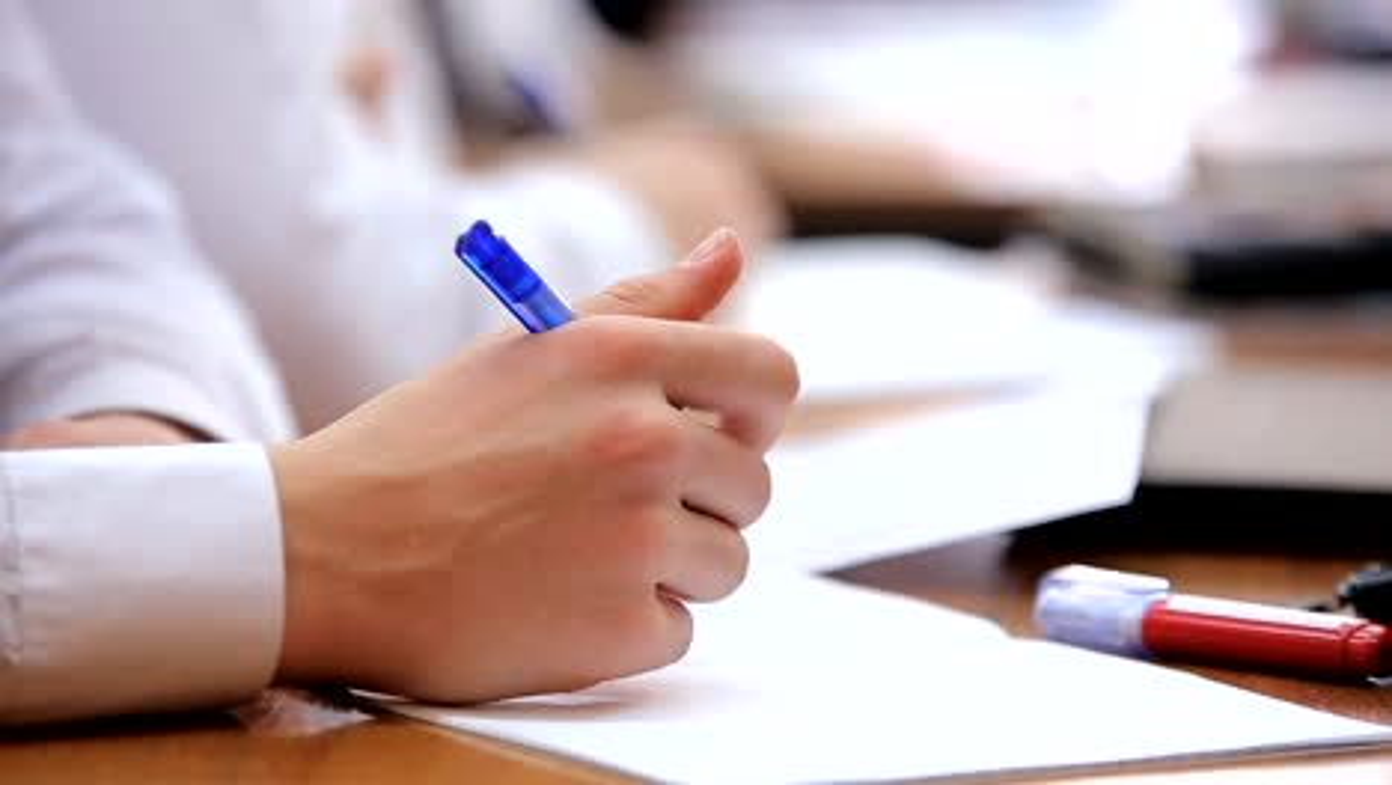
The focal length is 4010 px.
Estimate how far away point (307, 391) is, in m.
1.531
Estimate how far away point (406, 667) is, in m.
0.896
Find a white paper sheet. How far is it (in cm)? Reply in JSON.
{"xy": [947, 477], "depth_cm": 112.4}
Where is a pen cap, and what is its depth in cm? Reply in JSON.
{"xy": [1096, 608], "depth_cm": 96.7}
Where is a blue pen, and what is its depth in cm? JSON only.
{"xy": [510, 278], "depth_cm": 89.0}
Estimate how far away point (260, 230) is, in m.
1.499
